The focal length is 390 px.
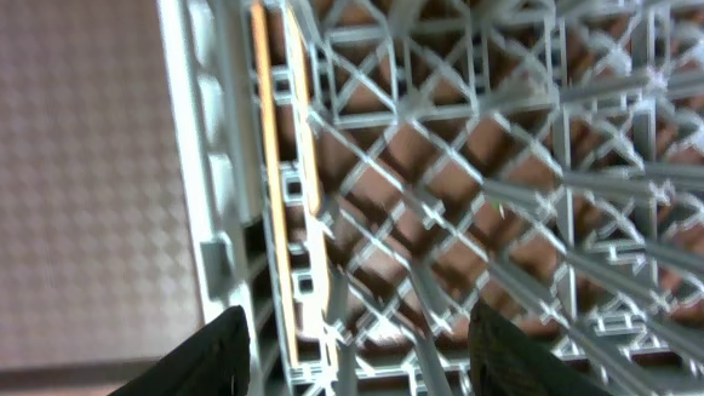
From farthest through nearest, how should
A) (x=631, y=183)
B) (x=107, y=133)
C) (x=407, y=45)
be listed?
1. (x=107, y=133)
2. (x=407, y=45)
3. (x=631, y=183)

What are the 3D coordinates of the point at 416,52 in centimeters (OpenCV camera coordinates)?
(4.1, -9.2, 24.8)

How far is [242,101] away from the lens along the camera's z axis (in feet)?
0.769

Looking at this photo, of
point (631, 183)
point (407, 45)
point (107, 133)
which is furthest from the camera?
point (107, 133)

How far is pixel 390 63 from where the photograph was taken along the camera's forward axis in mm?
252

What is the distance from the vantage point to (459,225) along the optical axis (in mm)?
258

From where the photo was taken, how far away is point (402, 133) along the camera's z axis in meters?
0.268

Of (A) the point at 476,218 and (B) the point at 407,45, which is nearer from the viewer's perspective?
(B) the point at 407,45

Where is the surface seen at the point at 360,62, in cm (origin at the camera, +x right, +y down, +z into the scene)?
(0.6, -8.8, 25.4)

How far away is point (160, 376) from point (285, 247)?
201 mm

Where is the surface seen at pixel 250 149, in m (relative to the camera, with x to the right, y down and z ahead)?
(-0.062, -0.030, 0.241)

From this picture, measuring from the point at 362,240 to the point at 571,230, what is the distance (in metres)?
0.141

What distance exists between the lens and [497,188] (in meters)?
0.234

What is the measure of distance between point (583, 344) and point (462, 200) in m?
0.121

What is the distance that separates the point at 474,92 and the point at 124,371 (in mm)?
319

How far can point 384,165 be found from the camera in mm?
260

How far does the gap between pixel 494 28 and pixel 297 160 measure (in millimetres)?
153

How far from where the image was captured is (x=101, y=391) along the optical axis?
293 mm

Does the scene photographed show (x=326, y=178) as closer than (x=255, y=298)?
No

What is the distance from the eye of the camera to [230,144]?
21.4 centimetres

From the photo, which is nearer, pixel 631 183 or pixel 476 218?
pixel 631 183

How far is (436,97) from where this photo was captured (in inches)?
10.12

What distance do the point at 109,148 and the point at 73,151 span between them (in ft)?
0.086
